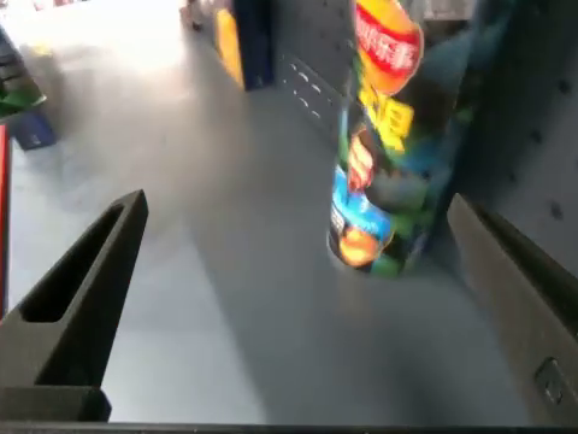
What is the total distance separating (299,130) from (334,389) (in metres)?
0.257

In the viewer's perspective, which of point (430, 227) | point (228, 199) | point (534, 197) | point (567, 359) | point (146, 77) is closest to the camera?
point (567, 359)

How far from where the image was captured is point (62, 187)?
1.168 feet

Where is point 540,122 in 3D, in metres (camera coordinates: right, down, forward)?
(0.122, -0.046, 0.195)

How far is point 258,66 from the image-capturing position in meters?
0.442

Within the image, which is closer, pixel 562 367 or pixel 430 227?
pixel 562 367

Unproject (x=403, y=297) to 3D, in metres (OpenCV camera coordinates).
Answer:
(0.080, 0.056, 0.279)

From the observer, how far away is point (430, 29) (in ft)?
0.520

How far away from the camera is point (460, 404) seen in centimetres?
23.2

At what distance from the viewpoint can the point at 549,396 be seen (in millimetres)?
81

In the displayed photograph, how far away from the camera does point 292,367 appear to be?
248 mm

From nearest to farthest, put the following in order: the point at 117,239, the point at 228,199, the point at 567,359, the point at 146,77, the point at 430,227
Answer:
the point at 567,359 < the point at 117,239 < the point at 430,227 < the point at 228,199 < the point at 146,77

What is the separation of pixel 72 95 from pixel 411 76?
0.433 meters

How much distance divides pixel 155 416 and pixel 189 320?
0.063 m

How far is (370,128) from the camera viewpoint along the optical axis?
206 millimetres

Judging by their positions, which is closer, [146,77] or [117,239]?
[117,239]

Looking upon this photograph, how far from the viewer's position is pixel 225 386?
0.240m

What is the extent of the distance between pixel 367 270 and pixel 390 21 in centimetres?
17.2

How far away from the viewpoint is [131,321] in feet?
0.883

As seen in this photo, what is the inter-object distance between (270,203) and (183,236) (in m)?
0.079

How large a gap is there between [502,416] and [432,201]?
128 mm

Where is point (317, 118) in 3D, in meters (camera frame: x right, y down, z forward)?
(0.029, -0.101, 0.405)

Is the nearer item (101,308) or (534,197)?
(101,308)
